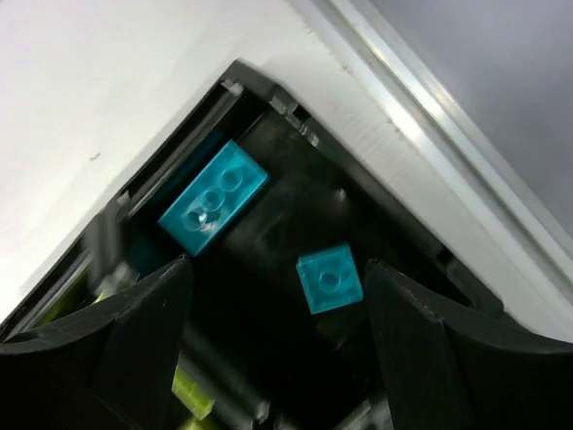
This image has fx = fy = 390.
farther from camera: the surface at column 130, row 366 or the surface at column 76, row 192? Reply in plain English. The surface at column 76, row 192 is farther.
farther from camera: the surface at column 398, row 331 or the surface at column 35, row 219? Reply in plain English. The surface at column 35, row 219 is farther.
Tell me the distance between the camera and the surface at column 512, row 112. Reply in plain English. About 9.6 inches.
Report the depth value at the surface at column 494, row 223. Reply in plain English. Maybe 9.8 inches.
